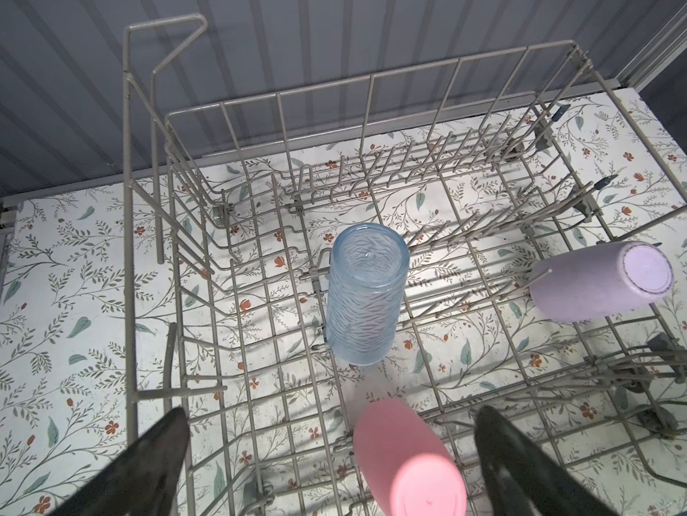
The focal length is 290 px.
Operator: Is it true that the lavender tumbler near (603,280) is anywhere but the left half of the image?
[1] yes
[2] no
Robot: 1
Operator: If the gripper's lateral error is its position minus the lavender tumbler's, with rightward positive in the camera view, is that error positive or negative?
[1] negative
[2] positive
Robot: 1
